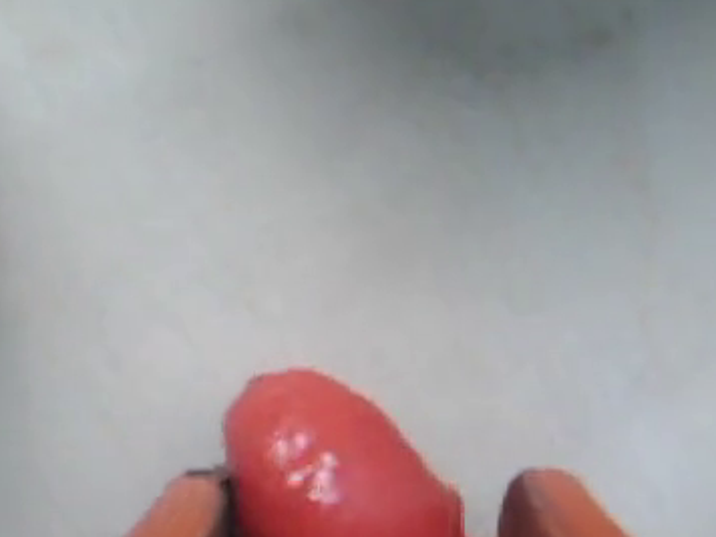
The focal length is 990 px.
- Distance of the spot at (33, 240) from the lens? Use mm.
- 122 millimetres
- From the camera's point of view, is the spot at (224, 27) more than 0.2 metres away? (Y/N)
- N
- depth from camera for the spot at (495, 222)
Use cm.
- 13.6 centimetres
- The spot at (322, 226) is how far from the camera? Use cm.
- 13.0 centimetres
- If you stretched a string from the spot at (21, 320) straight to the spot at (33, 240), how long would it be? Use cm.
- 1.0 centimetres
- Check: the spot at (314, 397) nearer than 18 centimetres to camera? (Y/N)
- Y
